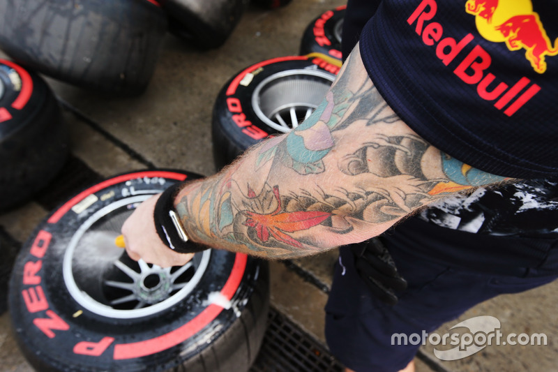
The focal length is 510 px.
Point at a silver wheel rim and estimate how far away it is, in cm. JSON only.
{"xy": [134, 277], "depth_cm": 136.4}
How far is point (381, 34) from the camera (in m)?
0.639
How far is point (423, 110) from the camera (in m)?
0.620
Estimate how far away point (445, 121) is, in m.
0.616
